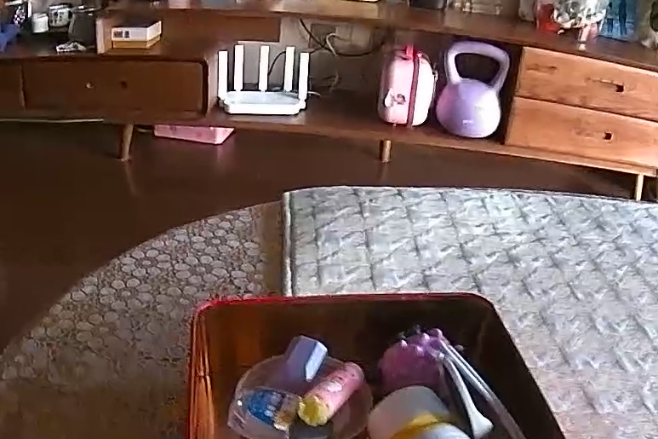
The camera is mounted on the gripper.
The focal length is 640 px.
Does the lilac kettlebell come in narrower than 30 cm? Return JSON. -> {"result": true}
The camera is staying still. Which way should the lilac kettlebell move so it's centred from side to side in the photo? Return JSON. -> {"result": "left"}
